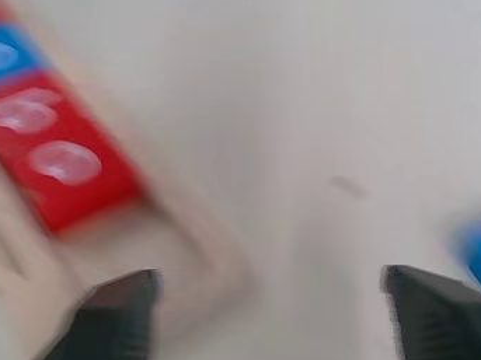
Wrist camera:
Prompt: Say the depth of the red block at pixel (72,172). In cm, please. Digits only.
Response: 15.5

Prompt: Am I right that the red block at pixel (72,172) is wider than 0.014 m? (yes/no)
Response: yes

